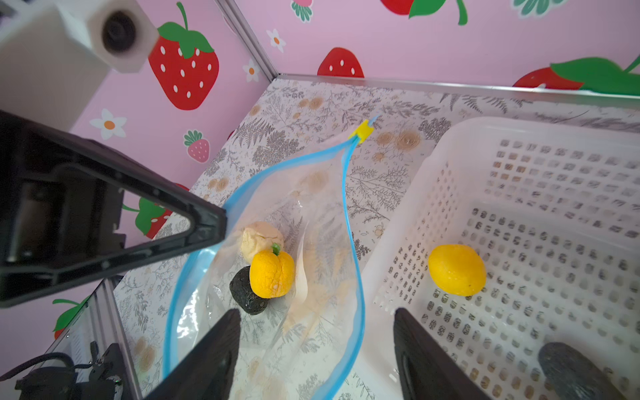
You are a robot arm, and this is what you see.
1. With respect to the TCP, which is closer, the white basket seen at (x=525, y=190) or the yellow fruit seen at (x=456, y=267)?
the yellow fruit
